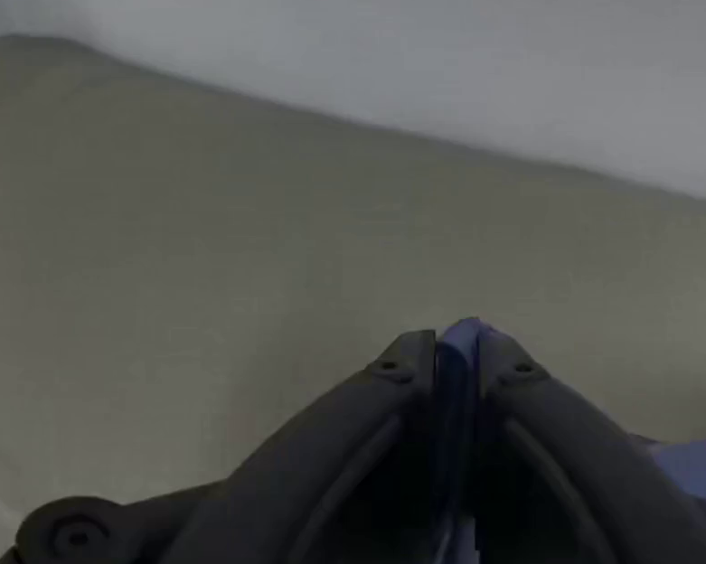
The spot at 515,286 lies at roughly 0.567 m from the camera.
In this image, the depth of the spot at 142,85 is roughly 0.761 m.
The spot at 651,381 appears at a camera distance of 0.478 m.
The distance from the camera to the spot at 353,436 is 0.086 m.
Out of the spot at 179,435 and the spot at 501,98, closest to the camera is the spot at 179,435.
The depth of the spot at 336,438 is 0.085 m.
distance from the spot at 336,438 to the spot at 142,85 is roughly 0.827 m
